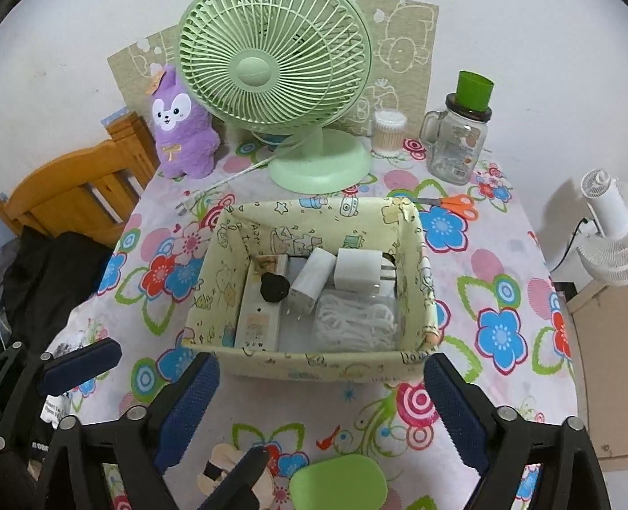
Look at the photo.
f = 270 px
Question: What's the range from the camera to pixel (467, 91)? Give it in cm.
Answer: 28.0 centimeters

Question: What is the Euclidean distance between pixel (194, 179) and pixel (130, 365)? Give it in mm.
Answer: 342 millimeters

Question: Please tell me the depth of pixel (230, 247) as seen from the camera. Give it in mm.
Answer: 271 millimeters

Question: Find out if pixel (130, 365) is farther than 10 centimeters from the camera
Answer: yep

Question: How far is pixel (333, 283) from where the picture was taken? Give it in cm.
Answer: 28.0 centimeters

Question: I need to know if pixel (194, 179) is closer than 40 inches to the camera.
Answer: yep

